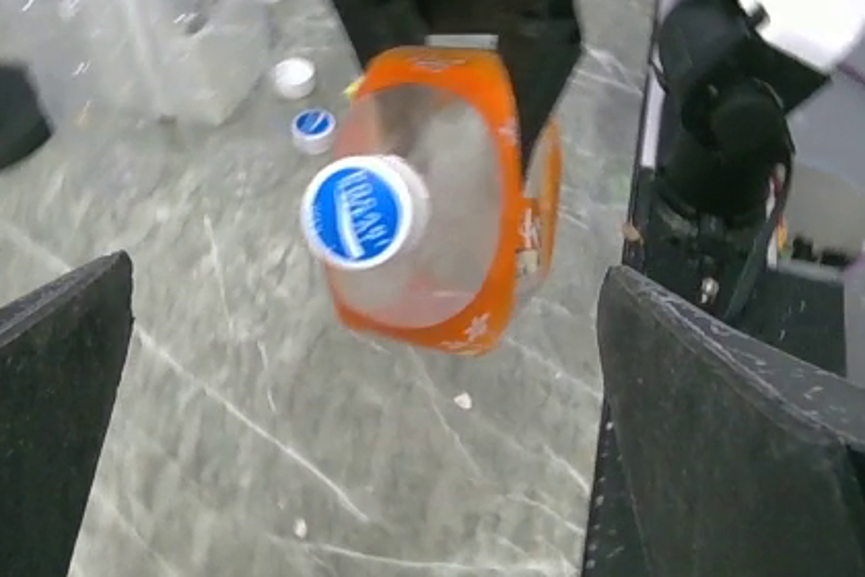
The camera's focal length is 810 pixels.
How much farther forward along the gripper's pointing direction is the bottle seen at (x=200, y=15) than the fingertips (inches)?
10.9in
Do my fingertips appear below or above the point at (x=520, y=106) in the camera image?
below
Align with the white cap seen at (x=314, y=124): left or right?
left
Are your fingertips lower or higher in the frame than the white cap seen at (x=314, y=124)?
lower
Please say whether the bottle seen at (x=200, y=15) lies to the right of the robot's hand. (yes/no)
no
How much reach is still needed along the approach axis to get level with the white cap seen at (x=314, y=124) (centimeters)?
30.9cm
